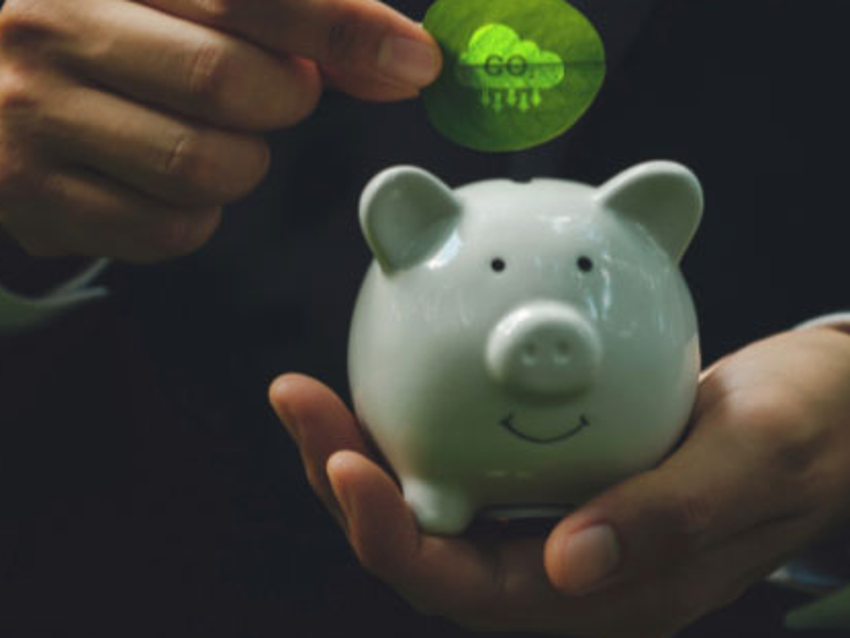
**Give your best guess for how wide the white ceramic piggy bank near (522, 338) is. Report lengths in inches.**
I'd say 3.5 in.

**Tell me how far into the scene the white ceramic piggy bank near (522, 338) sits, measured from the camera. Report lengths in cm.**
Roughly 38.3 cm from the viewpoint.

